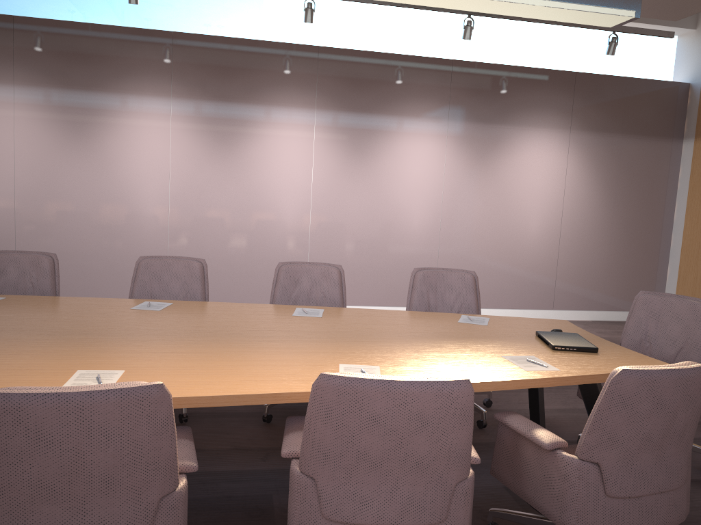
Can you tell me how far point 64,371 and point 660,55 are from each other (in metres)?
8.10

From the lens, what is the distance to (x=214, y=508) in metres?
2.78

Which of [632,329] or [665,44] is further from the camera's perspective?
[665,44]

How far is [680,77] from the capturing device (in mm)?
7729

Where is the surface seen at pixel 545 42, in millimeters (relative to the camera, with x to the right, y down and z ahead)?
(2406, -2728, 7501)

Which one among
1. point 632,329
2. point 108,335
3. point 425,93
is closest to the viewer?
point 108,335

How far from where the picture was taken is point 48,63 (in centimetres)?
625

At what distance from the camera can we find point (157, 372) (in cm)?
232

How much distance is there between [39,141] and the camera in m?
6.32

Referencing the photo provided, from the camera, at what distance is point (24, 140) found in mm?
6295

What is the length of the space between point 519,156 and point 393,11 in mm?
2276

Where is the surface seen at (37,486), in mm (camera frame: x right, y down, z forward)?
(-795, 569, 1541)

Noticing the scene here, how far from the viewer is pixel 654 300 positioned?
148 inches

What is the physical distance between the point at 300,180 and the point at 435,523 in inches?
211

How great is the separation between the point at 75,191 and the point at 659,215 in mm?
6971

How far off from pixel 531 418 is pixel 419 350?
4.25 ft

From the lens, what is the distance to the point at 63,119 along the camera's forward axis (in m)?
6.34

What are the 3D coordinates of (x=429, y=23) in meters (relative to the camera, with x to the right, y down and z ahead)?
(0.94, -2.85, 7.22)

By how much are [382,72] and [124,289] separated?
148 inches

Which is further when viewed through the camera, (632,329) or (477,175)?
(477,175)

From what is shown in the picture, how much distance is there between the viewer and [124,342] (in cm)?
271

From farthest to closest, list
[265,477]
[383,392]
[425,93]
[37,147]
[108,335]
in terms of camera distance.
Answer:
[425,93] → [37,147] → [265,477] → [108,335] → [383,392]

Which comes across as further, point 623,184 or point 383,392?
point 623,184
